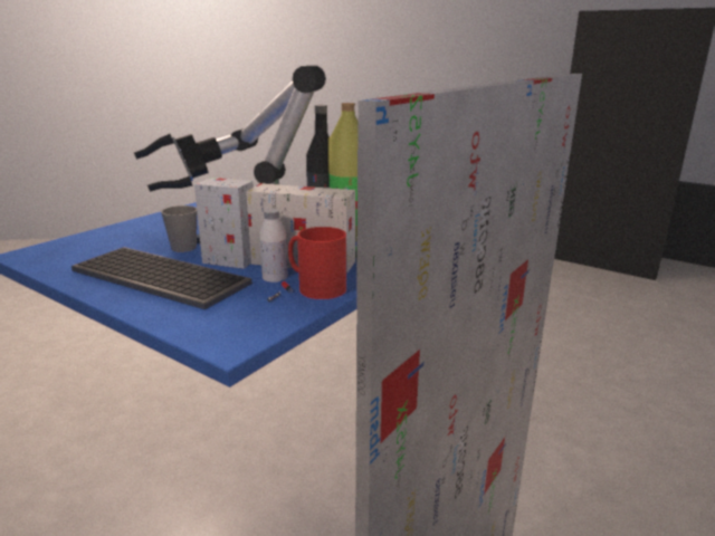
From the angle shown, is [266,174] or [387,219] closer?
[387,219]

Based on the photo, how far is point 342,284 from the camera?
3.342 ft

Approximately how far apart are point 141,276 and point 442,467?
0.656 meters

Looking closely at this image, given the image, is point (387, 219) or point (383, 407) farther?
point (383, 407)

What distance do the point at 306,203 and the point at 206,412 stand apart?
1186mm

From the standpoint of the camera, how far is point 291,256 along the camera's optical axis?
1.063m

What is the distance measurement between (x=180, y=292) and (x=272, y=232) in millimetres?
198

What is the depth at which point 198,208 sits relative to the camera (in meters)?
1.122

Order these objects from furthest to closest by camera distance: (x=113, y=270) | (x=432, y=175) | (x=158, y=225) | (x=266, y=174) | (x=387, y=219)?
(x=158, y=225)
(x=266, y=174)
(x=113, y=270)
(x=432, y=175)
(x=387, y=219)

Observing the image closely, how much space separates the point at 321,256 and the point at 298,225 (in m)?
0.154

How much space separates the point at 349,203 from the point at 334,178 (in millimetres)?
192

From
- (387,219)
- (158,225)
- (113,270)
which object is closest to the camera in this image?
(387,219)

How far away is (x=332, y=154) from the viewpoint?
1.240 meters

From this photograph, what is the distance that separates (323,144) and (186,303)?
51.5cm

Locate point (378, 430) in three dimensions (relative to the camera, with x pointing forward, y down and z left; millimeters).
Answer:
(652, 192, -24)

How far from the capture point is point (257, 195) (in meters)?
1.104

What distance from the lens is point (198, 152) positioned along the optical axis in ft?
4.536

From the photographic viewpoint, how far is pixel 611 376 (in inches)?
86.86

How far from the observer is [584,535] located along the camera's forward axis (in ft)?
4.893

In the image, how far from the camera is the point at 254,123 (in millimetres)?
1336

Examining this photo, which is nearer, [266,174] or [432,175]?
[432,175]

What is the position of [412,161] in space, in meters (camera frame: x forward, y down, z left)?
(0.576, -0.111, -0.058)

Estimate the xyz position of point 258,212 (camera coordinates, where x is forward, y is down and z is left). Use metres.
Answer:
(1.117, -0.112, 0.200)
